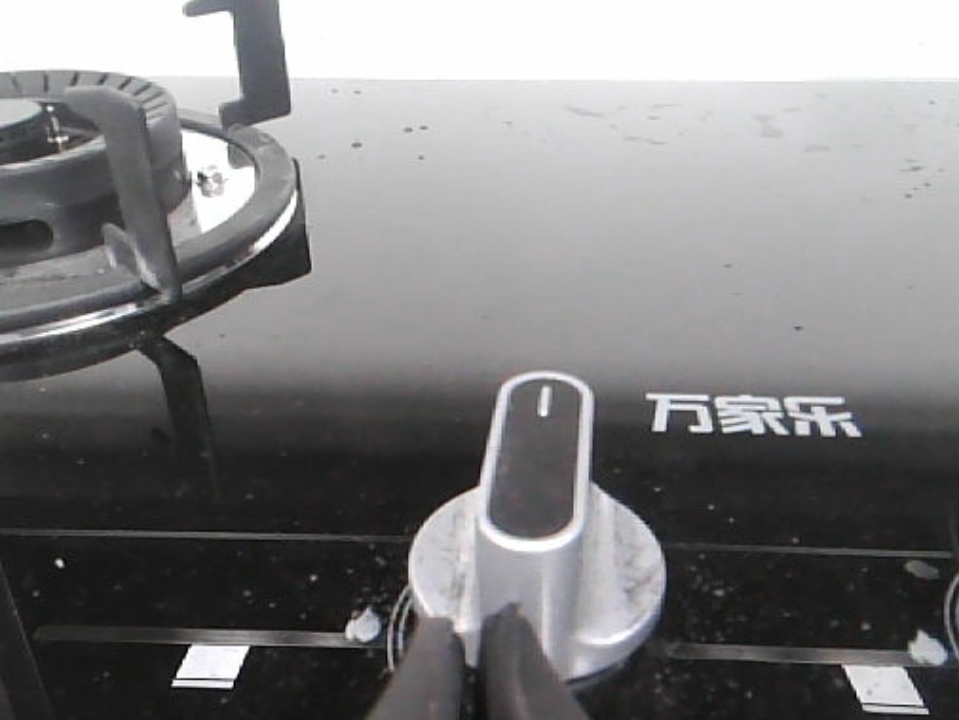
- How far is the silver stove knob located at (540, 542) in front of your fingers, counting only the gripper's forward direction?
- 0.019m
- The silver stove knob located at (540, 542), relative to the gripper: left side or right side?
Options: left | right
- right
